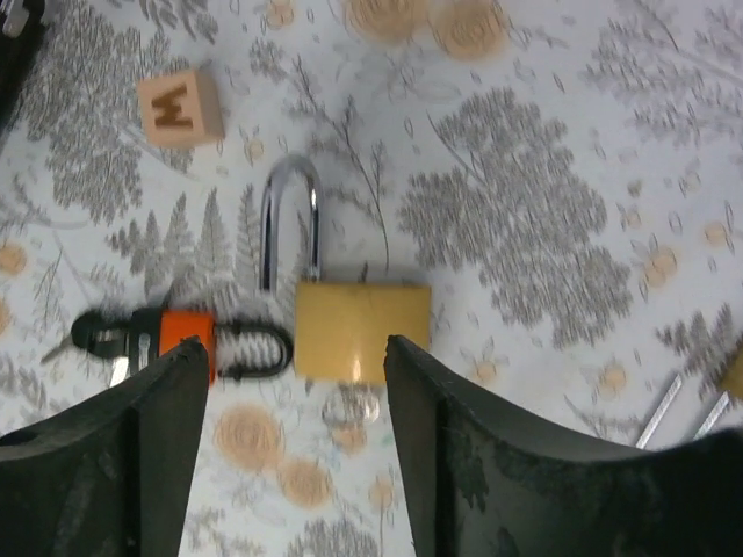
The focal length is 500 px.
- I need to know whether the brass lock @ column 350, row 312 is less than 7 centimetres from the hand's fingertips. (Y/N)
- N
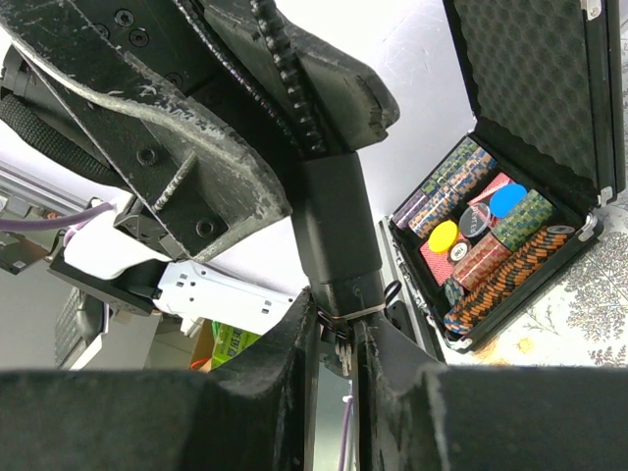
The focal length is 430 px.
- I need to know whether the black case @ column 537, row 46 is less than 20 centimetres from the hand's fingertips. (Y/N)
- N
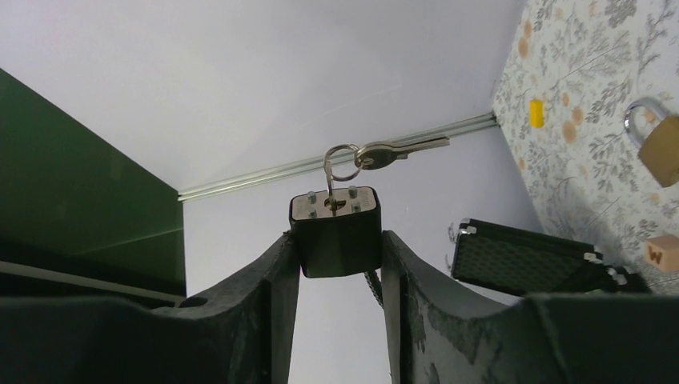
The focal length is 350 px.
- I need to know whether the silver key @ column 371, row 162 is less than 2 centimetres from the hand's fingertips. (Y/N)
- N
